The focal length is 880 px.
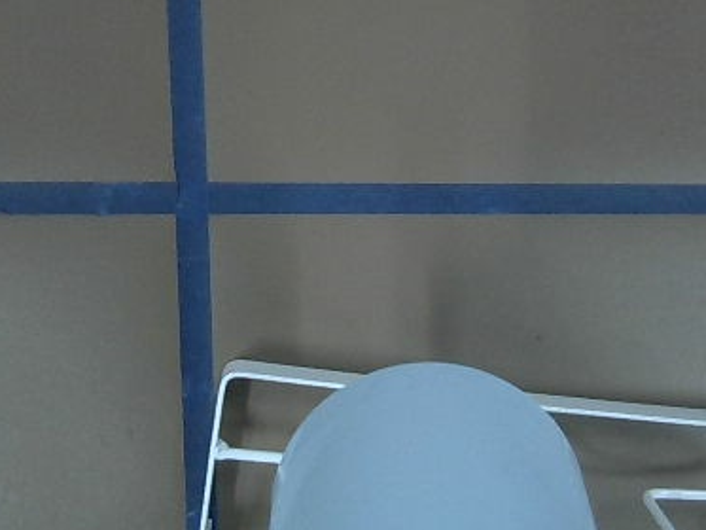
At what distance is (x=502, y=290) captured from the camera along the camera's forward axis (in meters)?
0.287

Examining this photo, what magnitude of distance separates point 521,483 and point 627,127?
0.535 ft

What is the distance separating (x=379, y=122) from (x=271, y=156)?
3.5 cm

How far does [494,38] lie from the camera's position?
0.897ft

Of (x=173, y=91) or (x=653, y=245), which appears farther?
(x=653, y=245)

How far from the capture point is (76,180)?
10.61 inches

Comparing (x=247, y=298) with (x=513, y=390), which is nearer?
(x=513, y=390)

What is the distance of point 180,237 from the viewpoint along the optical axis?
0.902 feet

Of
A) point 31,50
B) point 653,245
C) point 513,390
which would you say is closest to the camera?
point 513,390

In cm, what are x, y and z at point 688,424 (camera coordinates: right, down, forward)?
(11.5, 5.5, 29.9)

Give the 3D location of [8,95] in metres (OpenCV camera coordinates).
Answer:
(-0.102, -0.050, 0.264)

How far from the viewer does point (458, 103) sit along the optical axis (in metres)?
0.276

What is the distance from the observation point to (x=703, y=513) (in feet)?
1.004

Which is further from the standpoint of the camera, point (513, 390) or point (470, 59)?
point (470, 59)

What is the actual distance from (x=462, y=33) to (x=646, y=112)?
6.5 cm

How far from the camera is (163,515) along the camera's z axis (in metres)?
0.289

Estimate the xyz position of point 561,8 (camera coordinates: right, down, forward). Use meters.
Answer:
(0.065, -0.080, 0.274)

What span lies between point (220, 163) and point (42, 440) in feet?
0.343

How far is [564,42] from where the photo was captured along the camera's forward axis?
0.903 feet

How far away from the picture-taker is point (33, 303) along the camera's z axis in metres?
0.274

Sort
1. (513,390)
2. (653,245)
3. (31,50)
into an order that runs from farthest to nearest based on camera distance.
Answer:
(653,245), (31,50), (513,390)

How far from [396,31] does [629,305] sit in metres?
0.118

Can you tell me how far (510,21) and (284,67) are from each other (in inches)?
2.80
